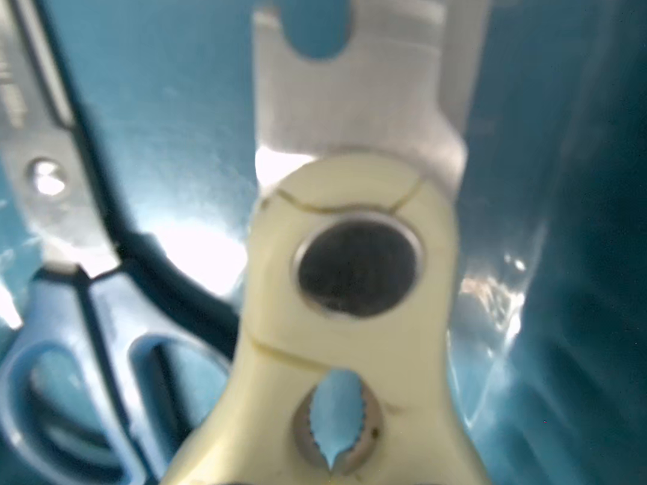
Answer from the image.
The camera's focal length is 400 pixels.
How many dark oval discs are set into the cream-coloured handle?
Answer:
There is one dark oval disc set into the cream-coloured handle.
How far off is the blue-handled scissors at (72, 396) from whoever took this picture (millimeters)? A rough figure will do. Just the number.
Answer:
115
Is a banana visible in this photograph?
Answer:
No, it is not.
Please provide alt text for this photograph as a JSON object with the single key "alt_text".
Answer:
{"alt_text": "Close-up of a cutting tool with a cream-coloured handle and metal blades, beside a pair of scissors on a shiny teal surface."}
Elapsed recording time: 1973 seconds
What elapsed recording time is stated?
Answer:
The stated elapsed recording time is 1973 seconds.
